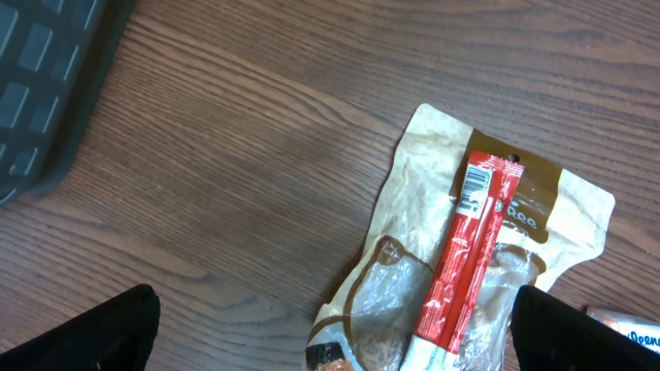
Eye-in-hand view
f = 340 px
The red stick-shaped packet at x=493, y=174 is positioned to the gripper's right.
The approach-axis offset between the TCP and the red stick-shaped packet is 5 inches.
